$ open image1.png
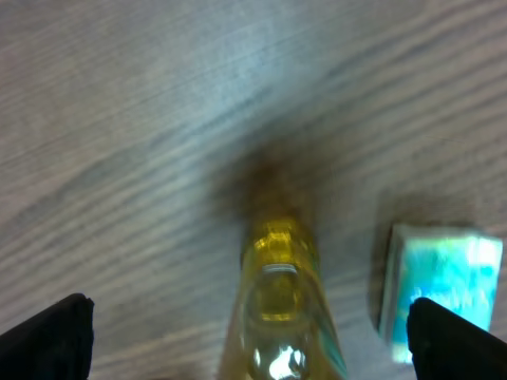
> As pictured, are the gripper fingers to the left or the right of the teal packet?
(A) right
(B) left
(B) left
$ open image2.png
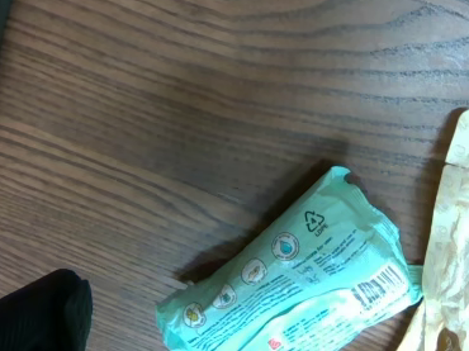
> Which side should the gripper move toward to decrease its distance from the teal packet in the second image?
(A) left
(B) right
(B) right
